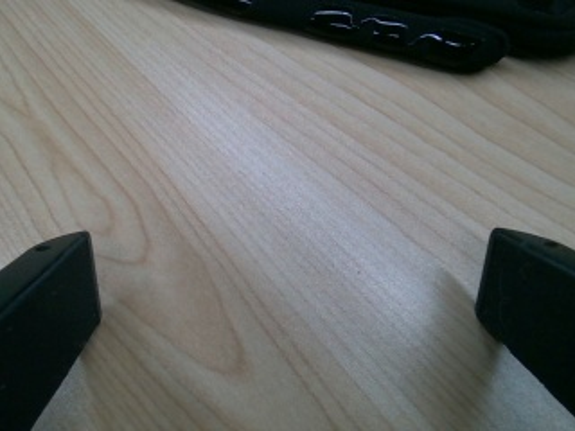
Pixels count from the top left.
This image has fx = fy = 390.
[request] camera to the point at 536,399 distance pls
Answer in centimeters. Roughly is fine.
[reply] 9 centimeters
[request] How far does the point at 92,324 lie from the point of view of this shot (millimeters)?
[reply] 83 millimeters
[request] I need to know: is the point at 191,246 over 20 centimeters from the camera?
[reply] nope
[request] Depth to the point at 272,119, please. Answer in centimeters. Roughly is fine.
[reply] 12 centimeters
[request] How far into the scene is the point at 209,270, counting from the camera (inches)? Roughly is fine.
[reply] 4 inches
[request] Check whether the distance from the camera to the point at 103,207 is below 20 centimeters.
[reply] yep
